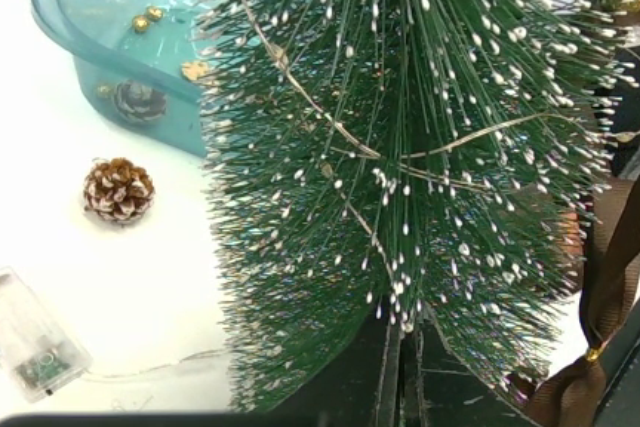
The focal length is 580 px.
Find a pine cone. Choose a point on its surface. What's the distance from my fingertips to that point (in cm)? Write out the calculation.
Where the fingertips would meet: at (401, 316), depth ≈ 14.9 cm
Pine cone: at (117, 187), depth ≈ 37.7 cm
Ahead = object depth - fingertip depth = 37.7 - 14.9 = 22.8 cm
Right of the fingertips ≈ -18.4 cm
Down from the fingertips ≈ -5.4 cm
Total distance = √(ahead² + right² + down²) = √(22.8² + (-18.4)² + (-5.4)²) = 29.8 cm
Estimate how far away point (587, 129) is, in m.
0.121
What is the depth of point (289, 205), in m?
0.126
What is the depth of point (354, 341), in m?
0.111
